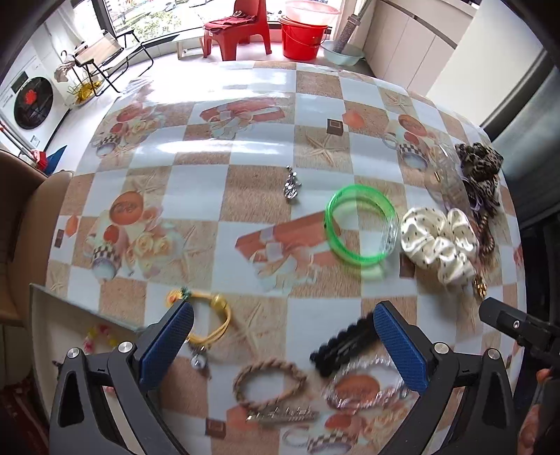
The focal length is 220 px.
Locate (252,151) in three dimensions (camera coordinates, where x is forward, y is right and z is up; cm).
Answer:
(21.9, -3.2, 9.6)

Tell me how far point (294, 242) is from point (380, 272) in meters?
0.09

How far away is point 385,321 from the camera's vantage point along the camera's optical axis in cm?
9.4

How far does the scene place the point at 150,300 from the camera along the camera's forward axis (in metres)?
0.17

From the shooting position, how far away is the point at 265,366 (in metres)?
0.16

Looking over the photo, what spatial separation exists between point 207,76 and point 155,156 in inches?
6.45

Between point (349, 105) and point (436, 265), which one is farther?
point (349, 105)

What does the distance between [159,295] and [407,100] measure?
44.7 centimetres

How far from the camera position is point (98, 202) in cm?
19.5

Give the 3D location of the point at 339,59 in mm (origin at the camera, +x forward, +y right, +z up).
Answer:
(1114, 413, 1296)

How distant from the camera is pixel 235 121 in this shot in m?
0.23

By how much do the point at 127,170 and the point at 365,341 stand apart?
320 millimetres

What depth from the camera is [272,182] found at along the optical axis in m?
0.21

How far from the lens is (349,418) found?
0.15m

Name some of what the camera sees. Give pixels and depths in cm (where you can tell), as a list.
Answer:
- desk (196, 182): 20.6 cm
- braided rope bracelet (267, 385)
- rigid black hair clip (345, 344): 16.5 cm

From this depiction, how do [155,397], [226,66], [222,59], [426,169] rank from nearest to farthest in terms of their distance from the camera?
[155,397] < [426,169] < [226,66] < [222,59]

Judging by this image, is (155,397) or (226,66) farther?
(226,66)

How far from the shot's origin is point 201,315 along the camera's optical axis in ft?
0.56
